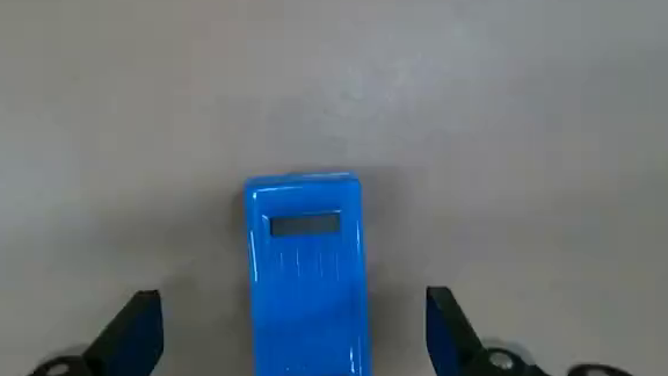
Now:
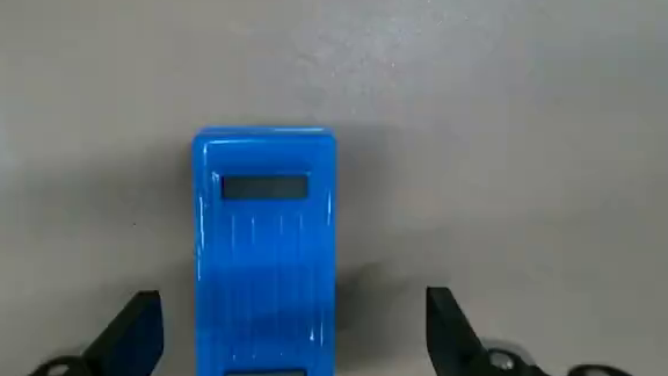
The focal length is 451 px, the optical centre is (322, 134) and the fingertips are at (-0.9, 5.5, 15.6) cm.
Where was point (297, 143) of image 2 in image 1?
[329, 187]
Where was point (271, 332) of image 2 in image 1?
[316, 346]
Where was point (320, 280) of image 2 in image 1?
[354, 300]
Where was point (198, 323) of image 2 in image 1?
[256, 341]
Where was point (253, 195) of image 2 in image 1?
[296, 231]
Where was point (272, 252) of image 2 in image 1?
[314, 279]
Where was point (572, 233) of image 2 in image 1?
[569, 241]
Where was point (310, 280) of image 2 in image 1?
[345, 300]
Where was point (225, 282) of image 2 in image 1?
[276, 306]
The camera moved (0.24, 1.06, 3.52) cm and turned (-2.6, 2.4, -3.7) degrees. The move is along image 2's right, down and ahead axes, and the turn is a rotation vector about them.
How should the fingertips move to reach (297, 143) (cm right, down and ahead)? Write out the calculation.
Match in image 1: (329, 187)
Lens distortion: small
With the camera's turn undone = (329, 187) rotated by (2.6, -2.4, 3.7) degrees = (307, 166)
Parallax in y = 166 - 143 = 23 px
Pixels from centre = 166 - 134 = 32 px
Depth = (focal length × move down - pixels from centre × move ahead) / parallax = (451 × 1.06 - 32 × 3.52) / 23 = (478.06 - 112.64) / 23 = 365.42 / 23 = 15.9 cm
Right of the camera = (x - centre x) × depth / focal length = (297 - 322) × 15.9 / 451 = -0.9 cm
Down from the camera = (y - centre y) × depth / focal length = (143 - 134) × 15.9 / 451 = 0.3 cm
Offset = (right, down, depth) - fingertips = (-0.9, 0.3, 15.9) - (-0.9, 5.5, 15.6) = (0.0, -5.2, 0.3) cm
Would the fingertips close on that exact spot? no
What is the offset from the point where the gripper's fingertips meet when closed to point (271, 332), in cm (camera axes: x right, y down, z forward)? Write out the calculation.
Match in image 1: (316, 346)
Lens distortion: small
With the camera's turn undone = (316, 346) rotated by (2.6, -2.4, 3.7) degrees = (285, 321)
Parallax in x = 285 - 271 = 14 px
Pixels from centre = 285 - 322 = -37 px
Depth = (focal length × move right - pixels from centre × move ahead) / parallax = (451 × 0.24 - (-37) × 3.52) / 14 = (108.24 - (-130.24)) / 14 = 238.48 / 14 = 17.0 cm
Right of the camera = (x - centre x) × depth / focal length = (271 - 322) × 17.0 / 451 = -1.9 cm
Down from the camera = (y - centre y) × depth / focal length = (332 - 134) × 17.0 / 451 = 7.5 cm
Offset = (right, down, depth) - fingertips = (-1.9, 7.5, 17.0) - (-0.9, 5.5, 15.6) = (-1.0, 2.0, 1.4) cm
Would the fingertips close on that exact spot? no
